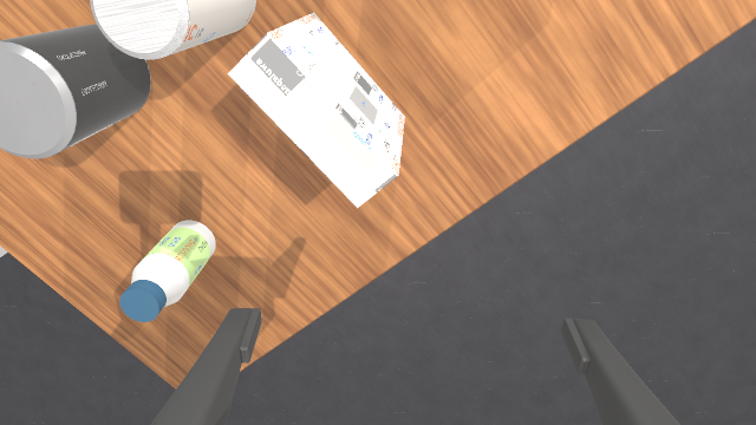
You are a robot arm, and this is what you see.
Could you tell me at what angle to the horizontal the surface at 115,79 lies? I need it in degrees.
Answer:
90 deg.
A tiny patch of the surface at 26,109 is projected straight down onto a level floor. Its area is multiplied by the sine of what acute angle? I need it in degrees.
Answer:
90 deg.
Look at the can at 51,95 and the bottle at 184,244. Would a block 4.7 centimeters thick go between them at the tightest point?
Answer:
Yep.
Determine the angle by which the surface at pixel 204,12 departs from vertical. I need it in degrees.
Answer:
0 deg.
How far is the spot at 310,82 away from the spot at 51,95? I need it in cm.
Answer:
16.7 centimeters.
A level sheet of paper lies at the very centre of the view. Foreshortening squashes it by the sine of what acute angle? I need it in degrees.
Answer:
65 deg.
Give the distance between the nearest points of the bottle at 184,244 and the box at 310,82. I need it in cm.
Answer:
17.1 centimeters.
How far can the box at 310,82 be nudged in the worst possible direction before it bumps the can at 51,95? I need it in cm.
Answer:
11.1 centimeters.
